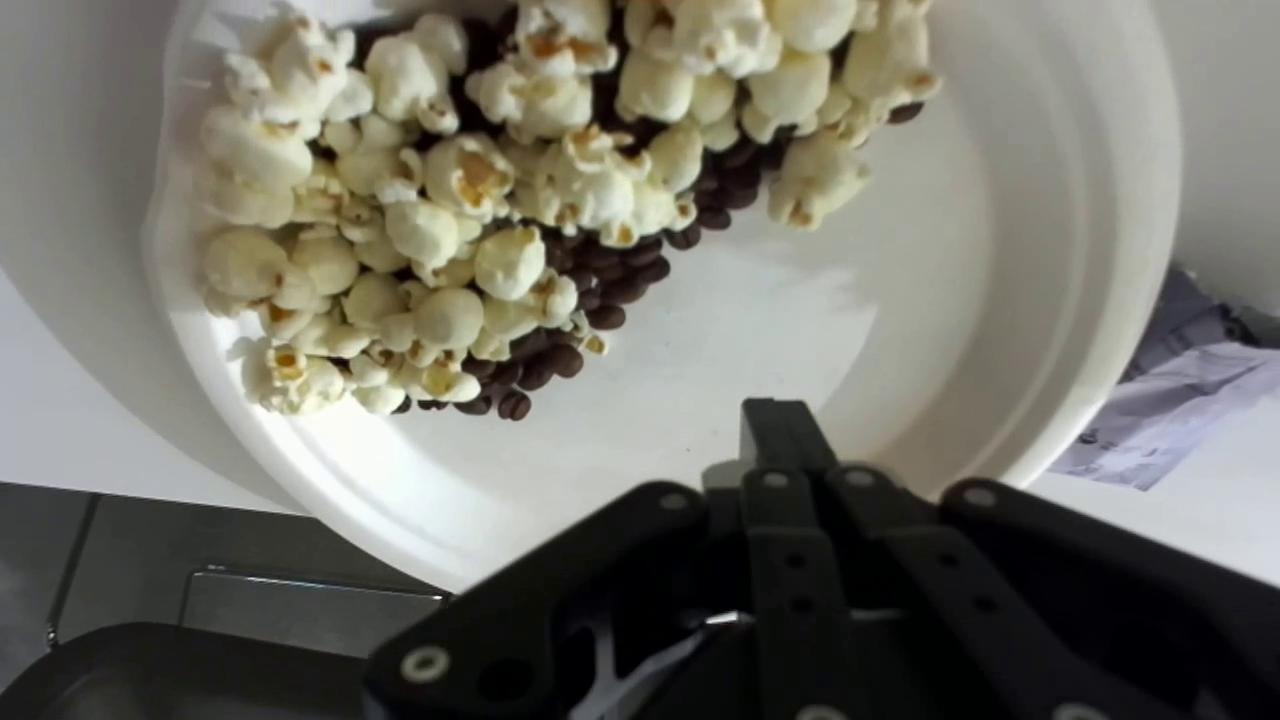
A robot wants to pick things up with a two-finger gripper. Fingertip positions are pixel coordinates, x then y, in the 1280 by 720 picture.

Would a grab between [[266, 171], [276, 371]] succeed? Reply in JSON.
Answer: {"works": false, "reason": "blocked"}

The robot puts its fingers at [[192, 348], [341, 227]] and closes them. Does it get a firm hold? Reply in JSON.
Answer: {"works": false, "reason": "slips"}

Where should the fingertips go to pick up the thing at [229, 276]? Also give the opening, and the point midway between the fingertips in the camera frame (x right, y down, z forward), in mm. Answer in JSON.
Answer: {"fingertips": [[135, 233], [384, 326]], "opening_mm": 49, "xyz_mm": [-78, -17, 152]}

